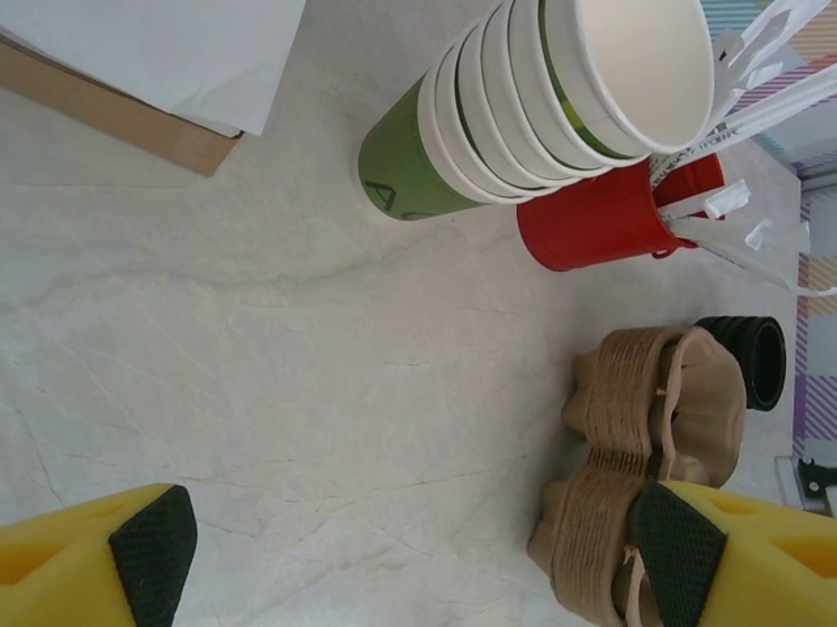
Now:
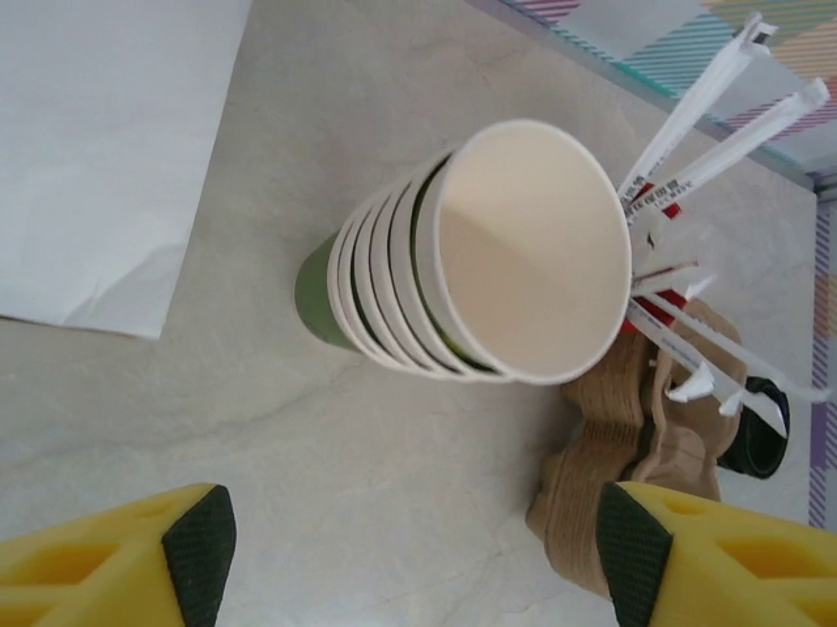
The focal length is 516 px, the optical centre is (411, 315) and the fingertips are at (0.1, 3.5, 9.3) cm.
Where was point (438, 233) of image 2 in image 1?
out of view
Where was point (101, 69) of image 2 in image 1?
out of view
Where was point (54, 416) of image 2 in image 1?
[127, 236]
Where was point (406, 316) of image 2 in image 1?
[517, 102]
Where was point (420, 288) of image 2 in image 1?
[548, 58]
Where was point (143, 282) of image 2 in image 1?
[246, 88]
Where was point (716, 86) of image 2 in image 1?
out of view
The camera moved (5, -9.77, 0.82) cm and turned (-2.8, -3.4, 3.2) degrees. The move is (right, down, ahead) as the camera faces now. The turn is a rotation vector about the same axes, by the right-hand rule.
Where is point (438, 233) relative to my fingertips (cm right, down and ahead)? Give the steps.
Same point in image 1: out of view, so can't triangulate
Estimated depth ≈ 15.9 cm
Right of the camera = (x - centre x) × depth / focal length = (438 - 411) × 15.9 / 516 = 0.8 cm
Down from the camera = (y - centre y) × depth / focal length = (233 - 315) × 15.9 / 516 = -2.5 cm
From the fingertips = (right, down, depth) - fingertips = (0.8, -2.5, 15.9) - (0.1, 3.5, 9.3) = (0.7, -6.0, 6.6) cm
If I closed now, would that point be between the fingertips? no
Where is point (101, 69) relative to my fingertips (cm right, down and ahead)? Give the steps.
Same point in image 1: out of view, so can't triangulate
Estimated depth ≈ 22.3 cm
Right of the camera ≈ -13.6 cm
Down from the camera ≈ -10.8 cm
From the fingertips = (right, down, depth) - fingertips = (-13.6, -10.8, 22.3) - (0.1, 3.5, 9.3) = (-13.7, -14.3, 13.0) cm
If I closed now, would that point be between the fingertips? no
